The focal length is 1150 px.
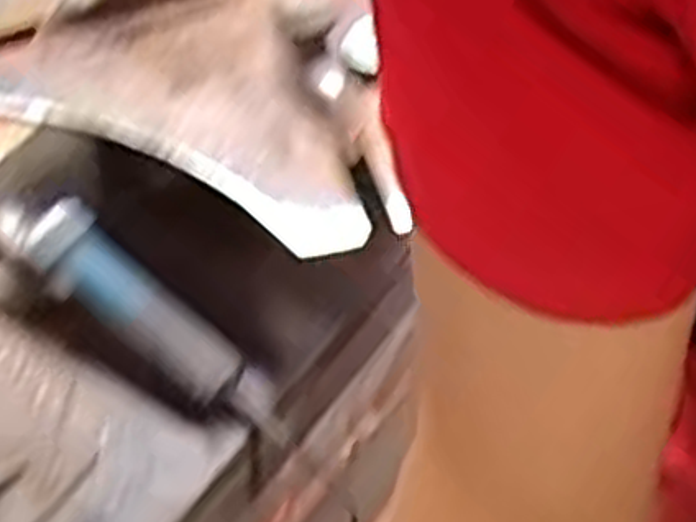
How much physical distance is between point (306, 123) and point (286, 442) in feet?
0.95

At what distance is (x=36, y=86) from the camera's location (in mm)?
983

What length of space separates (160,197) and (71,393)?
0.20m

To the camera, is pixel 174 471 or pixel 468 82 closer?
pixel 468 82

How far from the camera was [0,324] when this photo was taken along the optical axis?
3.484ft

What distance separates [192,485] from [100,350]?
161 mm

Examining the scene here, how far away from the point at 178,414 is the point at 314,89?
0.31m

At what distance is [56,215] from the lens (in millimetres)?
1026

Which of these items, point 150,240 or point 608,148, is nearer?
point 608,148

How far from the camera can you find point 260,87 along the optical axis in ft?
3.23

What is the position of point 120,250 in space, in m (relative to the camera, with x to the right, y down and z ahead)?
(-0.203, -0.010, 1.028)

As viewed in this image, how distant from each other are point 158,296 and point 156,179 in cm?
12.7

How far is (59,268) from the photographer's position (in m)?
1.01

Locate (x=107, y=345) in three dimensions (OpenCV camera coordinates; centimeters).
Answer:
(-22.3, 7.8, 106.8)

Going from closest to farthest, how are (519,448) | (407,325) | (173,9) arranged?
1. (519,448)
2. (173,9)
3. (407,325)

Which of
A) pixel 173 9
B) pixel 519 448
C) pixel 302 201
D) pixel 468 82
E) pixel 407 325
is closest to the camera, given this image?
pixel 468 82

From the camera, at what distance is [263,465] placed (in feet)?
3.39

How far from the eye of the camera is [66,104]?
0.98 meters

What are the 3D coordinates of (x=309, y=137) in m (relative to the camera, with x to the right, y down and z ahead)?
(-0.032, -0.103, 0.959)

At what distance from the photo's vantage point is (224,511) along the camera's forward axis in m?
1.02

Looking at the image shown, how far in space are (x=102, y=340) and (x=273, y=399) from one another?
17.3cm

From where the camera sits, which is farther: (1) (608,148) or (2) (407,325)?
(2) (407,325)

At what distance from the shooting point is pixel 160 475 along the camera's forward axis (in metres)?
0.99
